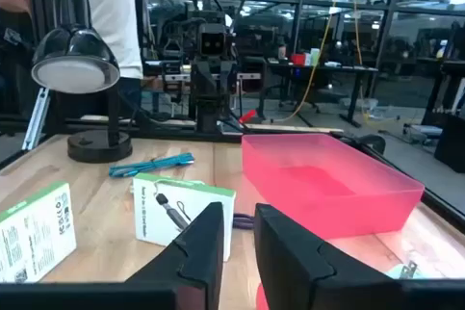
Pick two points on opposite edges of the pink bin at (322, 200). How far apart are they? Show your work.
Real size ≈ 27.8 cm
Opposite edges: (243, 144), (403, 226)
Size in pixels = √((403 − 243)² + (226 − 144)²) = 180 px
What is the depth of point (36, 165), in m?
0.569
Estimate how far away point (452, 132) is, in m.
3.101
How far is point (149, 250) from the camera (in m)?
0.368
